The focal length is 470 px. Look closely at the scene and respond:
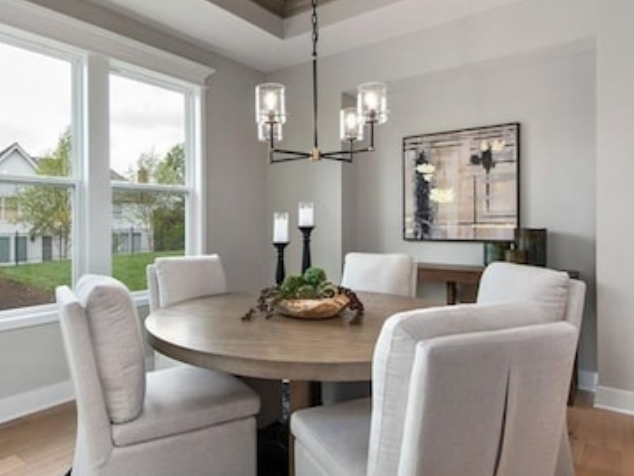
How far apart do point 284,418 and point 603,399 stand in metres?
1.98

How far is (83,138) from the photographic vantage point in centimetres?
305

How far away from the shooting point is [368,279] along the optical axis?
2.81 m

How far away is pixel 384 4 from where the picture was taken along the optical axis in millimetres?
3303

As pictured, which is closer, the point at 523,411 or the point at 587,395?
the point at 523,411

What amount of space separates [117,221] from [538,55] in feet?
10.4

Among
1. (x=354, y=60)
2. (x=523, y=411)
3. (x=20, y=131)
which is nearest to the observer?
(x=523, y=411)

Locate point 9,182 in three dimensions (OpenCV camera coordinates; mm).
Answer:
(-1868, -337, 2667)

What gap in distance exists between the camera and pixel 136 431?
1511 mm

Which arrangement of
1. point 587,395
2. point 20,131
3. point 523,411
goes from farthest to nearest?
point 587,395
point 20,131
point 523,411

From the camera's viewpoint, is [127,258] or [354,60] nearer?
[127,258]

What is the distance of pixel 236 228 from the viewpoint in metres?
4.27

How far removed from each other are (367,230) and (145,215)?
1974 millimetres

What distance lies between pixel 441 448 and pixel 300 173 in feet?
11.5

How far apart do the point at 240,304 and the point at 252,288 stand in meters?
2.06

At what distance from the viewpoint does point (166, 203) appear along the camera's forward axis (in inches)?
147

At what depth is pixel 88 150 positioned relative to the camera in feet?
10.0

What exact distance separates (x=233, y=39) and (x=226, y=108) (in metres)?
0.61

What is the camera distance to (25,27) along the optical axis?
263cm

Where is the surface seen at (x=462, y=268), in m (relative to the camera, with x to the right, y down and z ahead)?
(1.02, 0.22, 3.57)

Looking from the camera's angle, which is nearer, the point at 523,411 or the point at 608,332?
the point at 523,411

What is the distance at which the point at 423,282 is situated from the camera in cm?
405

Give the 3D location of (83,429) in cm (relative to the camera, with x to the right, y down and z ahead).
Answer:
(-76, 62, 146)
